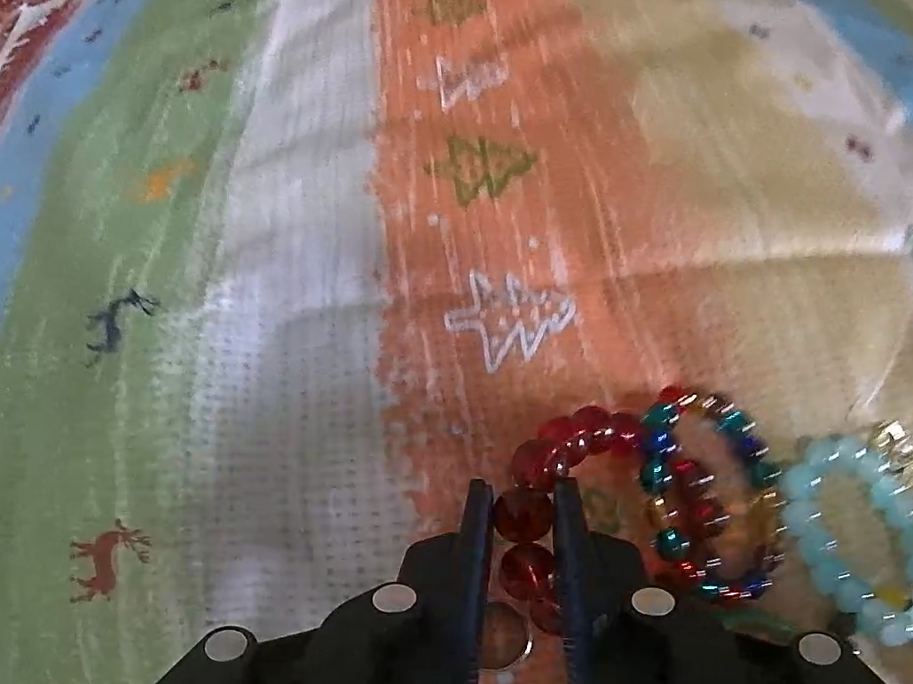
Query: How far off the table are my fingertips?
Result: 0.8 in
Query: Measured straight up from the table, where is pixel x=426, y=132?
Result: 0.0 in
